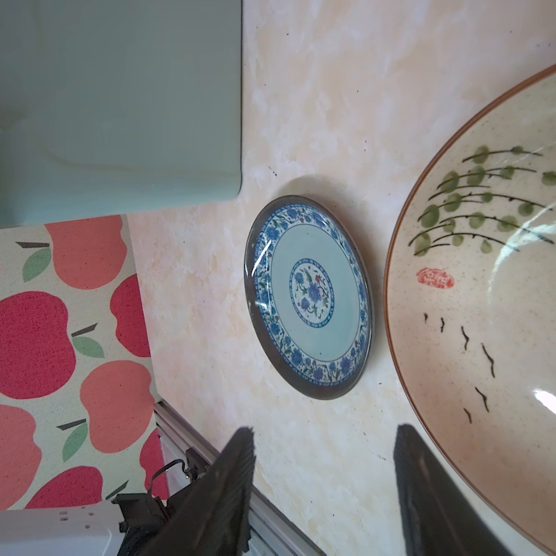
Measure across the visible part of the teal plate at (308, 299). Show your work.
Real size ≈ 14.8 cm
Opposite edges: (285, 196), (332, 397)
Size in the image = √((332 − 285)² + (397 − 196)²) = 206 px
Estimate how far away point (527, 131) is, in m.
0.123
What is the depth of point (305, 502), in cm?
31.7
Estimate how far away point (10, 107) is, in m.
0.177
